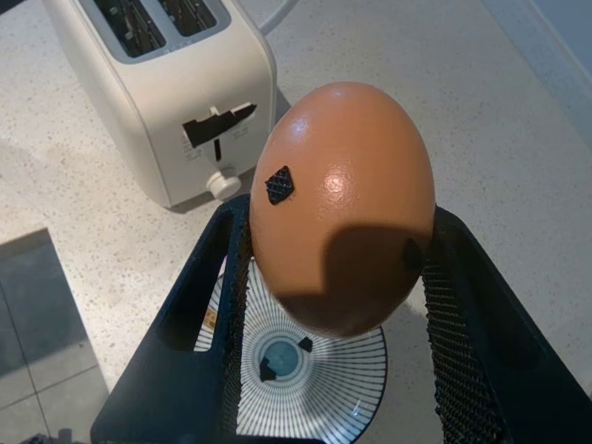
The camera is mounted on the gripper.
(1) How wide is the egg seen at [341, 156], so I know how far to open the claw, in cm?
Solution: about 4.1 centimetres
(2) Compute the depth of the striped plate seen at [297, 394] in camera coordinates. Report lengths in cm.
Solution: about 42.0 centimetres
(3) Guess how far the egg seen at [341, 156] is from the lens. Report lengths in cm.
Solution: about 9.4 centimetres
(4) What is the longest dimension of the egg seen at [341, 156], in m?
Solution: about 0.058 metres
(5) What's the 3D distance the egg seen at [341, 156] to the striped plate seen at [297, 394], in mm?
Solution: about 362 millimetres
